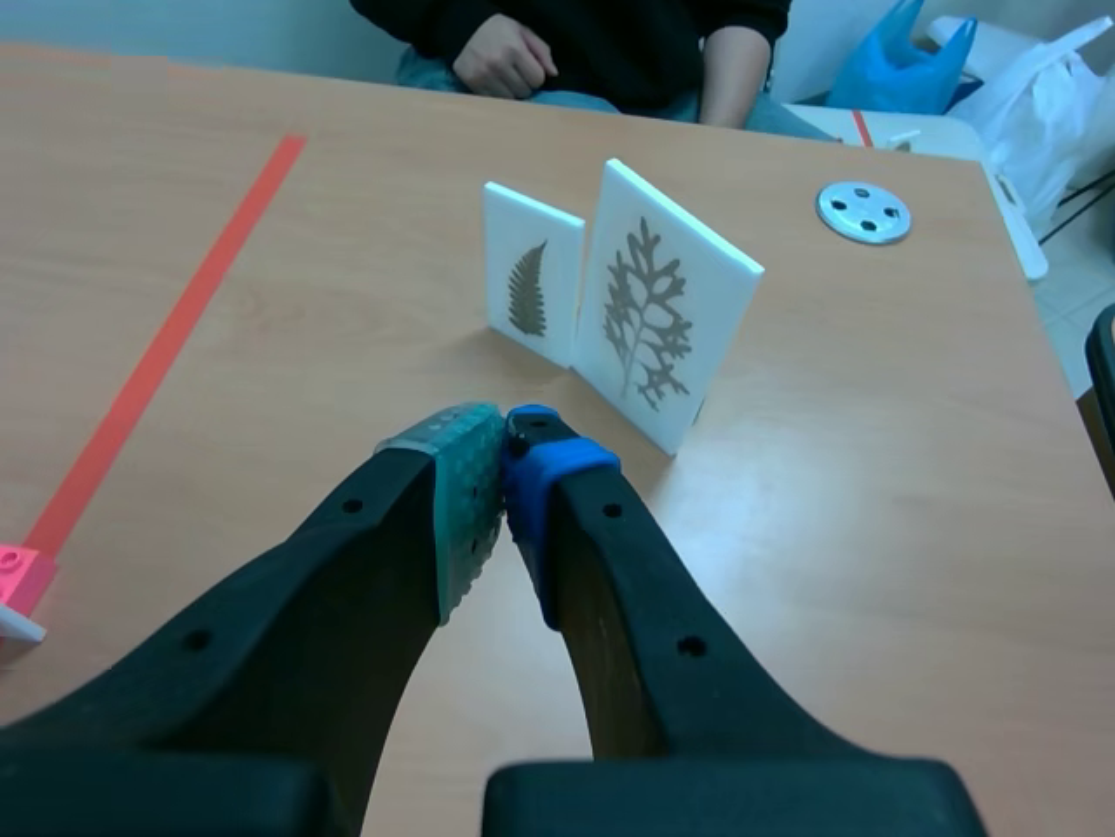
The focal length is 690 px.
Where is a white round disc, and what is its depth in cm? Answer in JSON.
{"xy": [866, 210], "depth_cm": 55.2}
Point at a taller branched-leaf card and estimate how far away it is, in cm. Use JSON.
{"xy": [662, 306], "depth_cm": 34.5}
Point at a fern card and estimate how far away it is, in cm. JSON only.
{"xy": [535, 278], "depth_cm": 40.1}
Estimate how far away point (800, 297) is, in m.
0.498
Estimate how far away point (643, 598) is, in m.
0.072
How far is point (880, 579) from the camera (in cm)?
37.4
